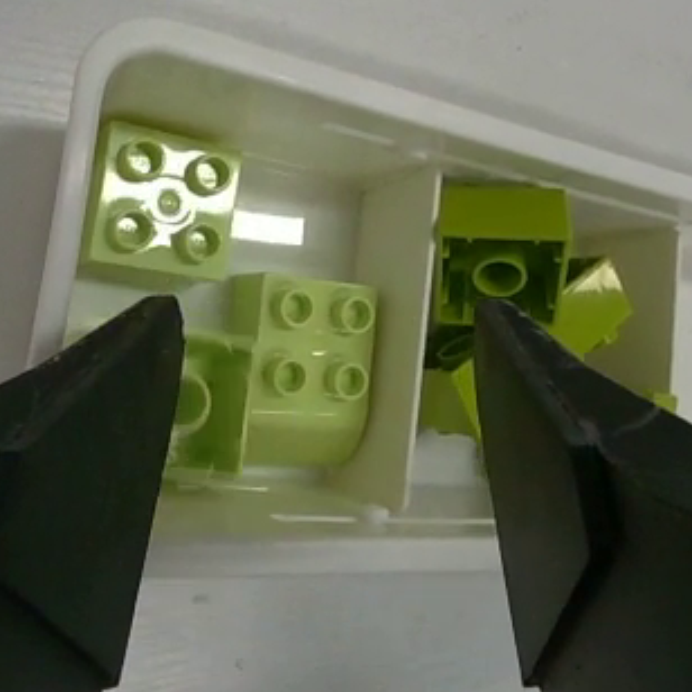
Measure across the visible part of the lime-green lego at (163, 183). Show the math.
Real span: about 3.0 cm
Opposite edges: (152, 269), (170, 136)
Span in the image = sqrt((170 - 152)^2 + (269 - 136)^2) = 134 px
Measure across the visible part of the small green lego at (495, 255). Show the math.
Real span: about 3.2 cm
Opposite edges: (440, 254), (568, 258)
Span in the image = sqrt((568 - 440)^2 + (258 - 254)^2) = 128 px
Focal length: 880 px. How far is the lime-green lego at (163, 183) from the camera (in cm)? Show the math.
Distance from the camera = focal length * real span / span in the image = 880 * 3.0 / 134 = 19.7 cm
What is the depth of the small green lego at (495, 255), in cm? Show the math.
Distance from the camera = focal length * real span / span in the image = 880 * 3.2 / 128 = 22.0 cm
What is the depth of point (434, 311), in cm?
21.5
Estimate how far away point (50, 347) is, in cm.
14.6
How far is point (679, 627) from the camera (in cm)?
6.0
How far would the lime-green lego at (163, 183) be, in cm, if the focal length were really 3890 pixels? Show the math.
Distance from the camera = focal length * real span / span in the image = 3890 * 3.0 / 134 = 87.1 cm
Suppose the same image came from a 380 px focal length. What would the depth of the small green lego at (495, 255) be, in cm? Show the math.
Distance from the camera = focal length * real span / span in the image = 380 * 3.2 / 128 = 9.5 cm
